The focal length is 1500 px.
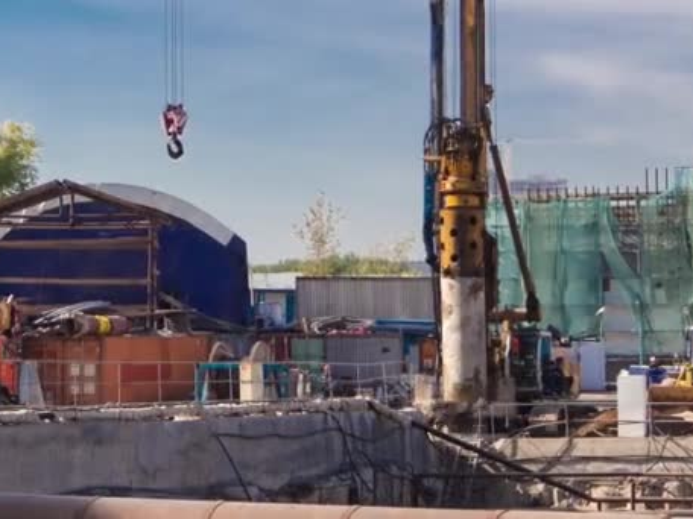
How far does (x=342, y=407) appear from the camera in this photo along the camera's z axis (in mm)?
26869

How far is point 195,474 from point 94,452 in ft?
9.01

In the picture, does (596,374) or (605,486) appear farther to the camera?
(596,374)

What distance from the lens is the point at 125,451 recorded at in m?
19.8

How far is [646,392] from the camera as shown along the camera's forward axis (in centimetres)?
3071

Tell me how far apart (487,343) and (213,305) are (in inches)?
586

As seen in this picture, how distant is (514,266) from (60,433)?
166 feet

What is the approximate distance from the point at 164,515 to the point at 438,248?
26607 mm

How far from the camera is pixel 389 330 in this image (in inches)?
1826

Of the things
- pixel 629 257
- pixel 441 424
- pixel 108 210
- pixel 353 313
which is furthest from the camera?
pixel 629 257

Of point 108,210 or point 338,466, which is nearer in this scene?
point 338,466

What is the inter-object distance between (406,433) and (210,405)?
6.60 meters

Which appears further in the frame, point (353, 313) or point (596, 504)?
point (353, 313)

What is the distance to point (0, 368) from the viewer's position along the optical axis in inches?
1138

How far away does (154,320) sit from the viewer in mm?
38154

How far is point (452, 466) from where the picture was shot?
29526 mm

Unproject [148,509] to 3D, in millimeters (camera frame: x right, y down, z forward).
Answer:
(-1016, 1281, 7677)

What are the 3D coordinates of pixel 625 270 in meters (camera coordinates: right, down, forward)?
(12.28, 0.50, 66.64)

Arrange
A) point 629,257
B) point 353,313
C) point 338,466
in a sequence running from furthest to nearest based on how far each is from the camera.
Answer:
point 629,257 → point 353,313 → point 338,466

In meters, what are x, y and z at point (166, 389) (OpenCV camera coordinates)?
(-3.88, 2.80, 32.28)

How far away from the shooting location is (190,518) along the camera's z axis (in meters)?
7.53

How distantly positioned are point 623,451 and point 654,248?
38.3m

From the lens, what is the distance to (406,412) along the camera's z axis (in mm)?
29970
